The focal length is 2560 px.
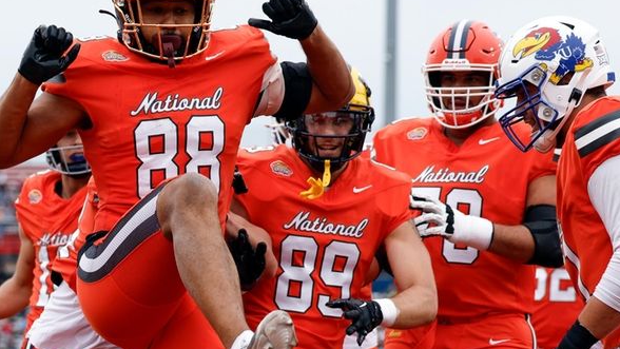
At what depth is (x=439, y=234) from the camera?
38.0 feet

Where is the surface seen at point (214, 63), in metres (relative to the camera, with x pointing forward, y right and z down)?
(10.19, -0.38, -0.44)

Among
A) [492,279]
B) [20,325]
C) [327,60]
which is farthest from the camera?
[20,325]

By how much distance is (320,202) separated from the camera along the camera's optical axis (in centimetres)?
1137

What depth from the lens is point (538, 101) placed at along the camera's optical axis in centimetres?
983

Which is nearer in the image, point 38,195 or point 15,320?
point 38,195

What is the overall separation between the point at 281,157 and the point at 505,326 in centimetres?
152

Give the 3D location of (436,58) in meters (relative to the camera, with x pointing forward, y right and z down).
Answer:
(13.07, 0.64, -0.59)

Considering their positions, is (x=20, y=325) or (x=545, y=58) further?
(x=20, y=325)

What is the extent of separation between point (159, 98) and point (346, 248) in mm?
1644

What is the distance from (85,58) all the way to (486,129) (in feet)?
11.4

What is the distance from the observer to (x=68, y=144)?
13505mm

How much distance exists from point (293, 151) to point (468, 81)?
143 centimetres

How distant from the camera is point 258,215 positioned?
11337 mm

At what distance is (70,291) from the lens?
12.1 metres

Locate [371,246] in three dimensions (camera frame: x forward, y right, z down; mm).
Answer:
(11390, 275, 320)

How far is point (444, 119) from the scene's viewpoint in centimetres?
1286

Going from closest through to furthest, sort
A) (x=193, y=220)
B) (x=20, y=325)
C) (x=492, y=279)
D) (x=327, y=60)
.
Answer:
(x=193, y=220) → (x=327, y=60) → (x=492, y=279) → (x=20, y=325)

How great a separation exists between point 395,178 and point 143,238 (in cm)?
257

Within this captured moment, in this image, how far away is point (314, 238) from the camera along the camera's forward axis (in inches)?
444

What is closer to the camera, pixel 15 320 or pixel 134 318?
pixel 134 318

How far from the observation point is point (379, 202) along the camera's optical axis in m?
11.4

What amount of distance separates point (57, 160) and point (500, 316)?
2.67 m
